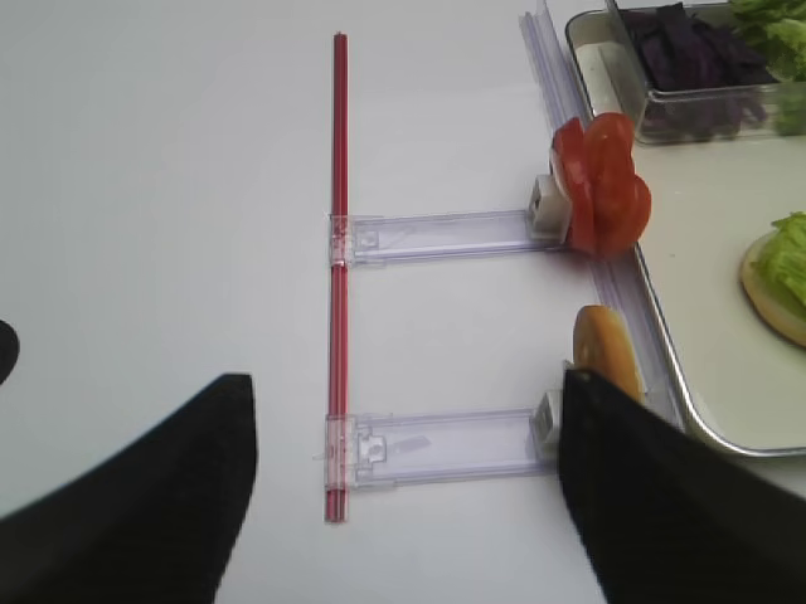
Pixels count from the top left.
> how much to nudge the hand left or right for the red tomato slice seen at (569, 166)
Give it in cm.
9.7cm right
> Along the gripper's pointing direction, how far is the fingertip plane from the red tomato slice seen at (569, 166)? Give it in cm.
roughly 25.2cm
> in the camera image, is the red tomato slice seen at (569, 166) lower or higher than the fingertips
higher
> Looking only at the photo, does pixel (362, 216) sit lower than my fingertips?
no
